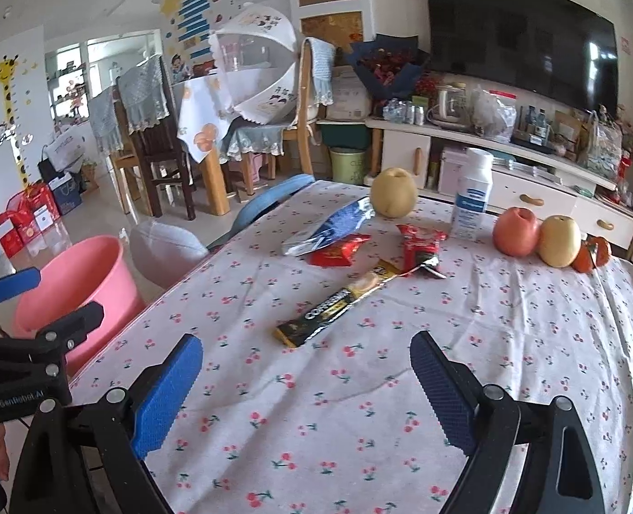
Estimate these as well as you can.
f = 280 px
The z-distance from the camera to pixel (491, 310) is 0.27 meters.
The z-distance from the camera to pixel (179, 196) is 1.78 meters.
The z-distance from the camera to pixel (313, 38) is 1.04 meters.
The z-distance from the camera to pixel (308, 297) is 0.31 meters.
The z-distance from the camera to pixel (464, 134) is 1.10 meters.
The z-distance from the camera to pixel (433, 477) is 0.14 meters.
